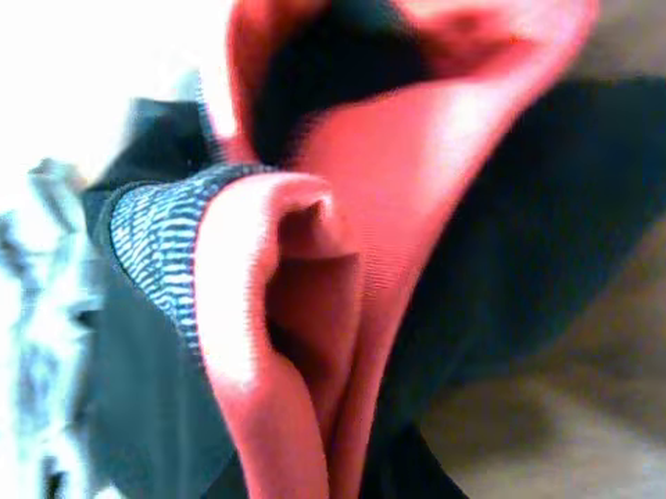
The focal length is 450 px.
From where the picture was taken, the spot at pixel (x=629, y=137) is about 0.107m away.
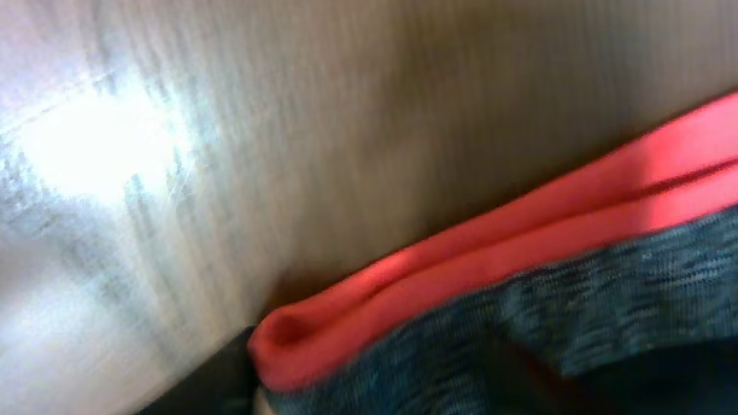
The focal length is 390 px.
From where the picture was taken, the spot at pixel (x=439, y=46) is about 0.089m away.
